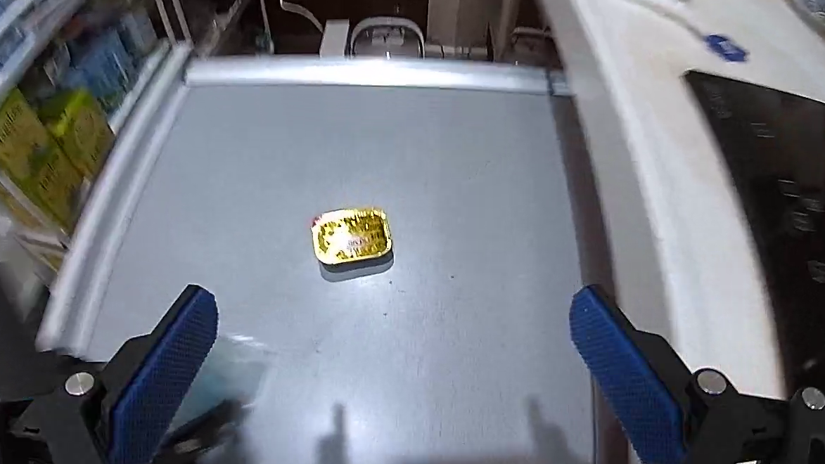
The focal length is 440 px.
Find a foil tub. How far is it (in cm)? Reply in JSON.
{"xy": [352, 236], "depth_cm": 27.1}
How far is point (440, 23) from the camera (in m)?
1.361
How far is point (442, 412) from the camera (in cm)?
21.7
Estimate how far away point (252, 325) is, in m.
0.249
